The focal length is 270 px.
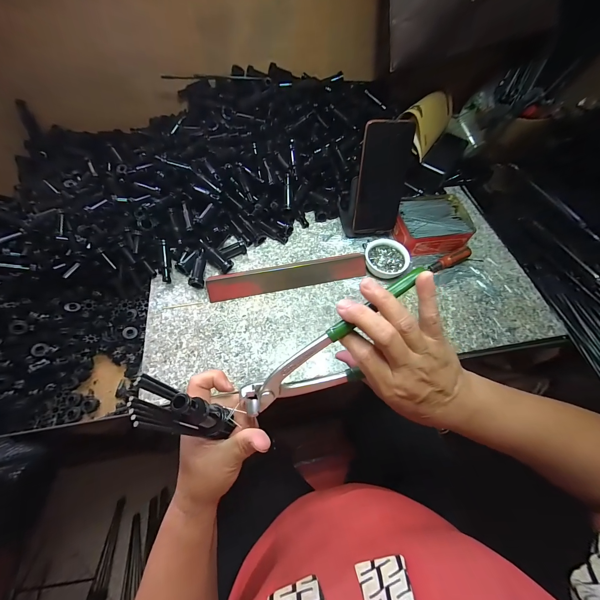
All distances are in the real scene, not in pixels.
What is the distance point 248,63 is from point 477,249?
0.579 meters

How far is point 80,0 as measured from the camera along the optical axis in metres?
0.446

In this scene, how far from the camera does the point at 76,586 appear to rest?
839mm

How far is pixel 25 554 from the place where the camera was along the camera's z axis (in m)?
0.880

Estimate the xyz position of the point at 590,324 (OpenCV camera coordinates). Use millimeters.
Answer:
(461, 39, 424)

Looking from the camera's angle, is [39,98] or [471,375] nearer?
[471,375]

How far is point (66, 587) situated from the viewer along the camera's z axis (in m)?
0.839

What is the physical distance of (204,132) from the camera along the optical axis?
0.515 m

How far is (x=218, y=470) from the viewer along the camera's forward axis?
0.230m

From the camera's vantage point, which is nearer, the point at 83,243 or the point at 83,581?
the point at 83,243

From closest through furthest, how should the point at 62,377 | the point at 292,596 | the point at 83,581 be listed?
the point at 292,596, the point at 62,377, the point at 83,581

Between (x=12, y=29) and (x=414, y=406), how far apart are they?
0.845m

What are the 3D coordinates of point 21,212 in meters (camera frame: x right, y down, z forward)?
(-0.443, -0.139, 0.424)

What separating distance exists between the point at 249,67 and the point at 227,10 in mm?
85

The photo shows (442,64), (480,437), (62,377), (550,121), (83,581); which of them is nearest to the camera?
(480,437)

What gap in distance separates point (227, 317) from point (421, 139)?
0.513 m

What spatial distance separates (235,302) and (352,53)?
0.567 metres

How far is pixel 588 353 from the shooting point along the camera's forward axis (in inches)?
15.99

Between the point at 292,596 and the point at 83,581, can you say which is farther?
the point at 83,581

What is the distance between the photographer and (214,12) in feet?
1.529

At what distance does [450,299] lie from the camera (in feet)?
1.464

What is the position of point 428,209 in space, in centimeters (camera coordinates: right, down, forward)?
(24.0, -16.9, 49.9)

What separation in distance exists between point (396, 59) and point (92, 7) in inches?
21.00
